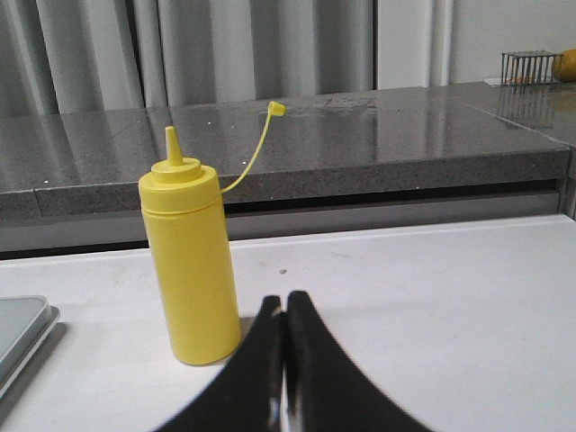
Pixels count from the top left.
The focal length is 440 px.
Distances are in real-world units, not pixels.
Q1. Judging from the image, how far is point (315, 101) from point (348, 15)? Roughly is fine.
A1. 243 mm

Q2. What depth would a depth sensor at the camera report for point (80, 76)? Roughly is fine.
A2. 1130 mm

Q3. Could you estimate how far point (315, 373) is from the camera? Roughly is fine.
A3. 76 mm

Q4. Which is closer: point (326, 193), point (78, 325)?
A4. point (78, 325)

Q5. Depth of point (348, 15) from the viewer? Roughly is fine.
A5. 1099 mm

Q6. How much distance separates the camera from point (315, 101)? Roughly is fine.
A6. 1046 mm

